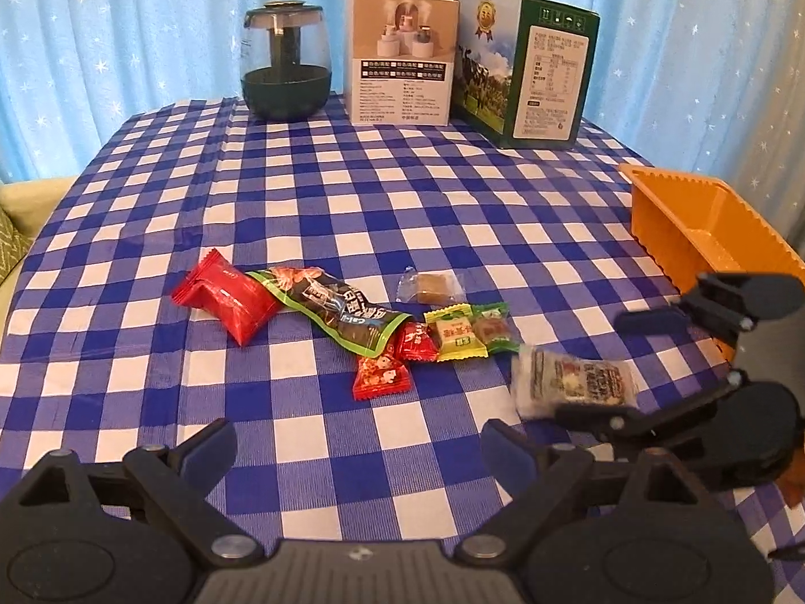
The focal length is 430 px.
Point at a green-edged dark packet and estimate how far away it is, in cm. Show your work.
Pixel: (363, 326)
Opposite edges: (315, 321), (336, 279)
Apparent size = sqrt((336 - 315)^2 + (321 - 279)^2) = 47 px
Actual size ≈ 3.0 cm
Distance from the camera = focal length * actual size / apparent size = 430 * 3.0 / 47 = 27.4 cm
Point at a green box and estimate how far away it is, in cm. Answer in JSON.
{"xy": [525, 52], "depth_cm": 39.7}
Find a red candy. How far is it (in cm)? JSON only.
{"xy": [216, 287], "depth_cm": 26.4}
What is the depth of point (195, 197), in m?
0.382
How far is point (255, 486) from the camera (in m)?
0.205
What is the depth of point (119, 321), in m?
0.277
